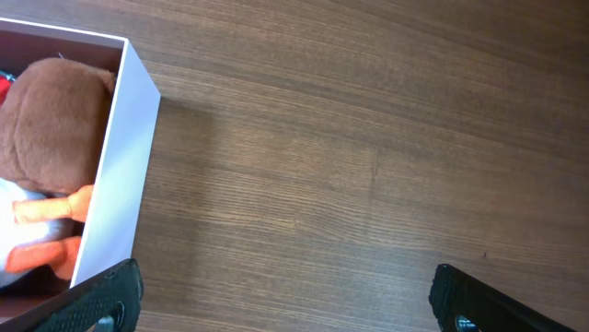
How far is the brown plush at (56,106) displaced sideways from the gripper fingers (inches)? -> left 6.3 inches
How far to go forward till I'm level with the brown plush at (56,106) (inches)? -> 5.0 inches
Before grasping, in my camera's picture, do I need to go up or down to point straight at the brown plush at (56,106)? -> up
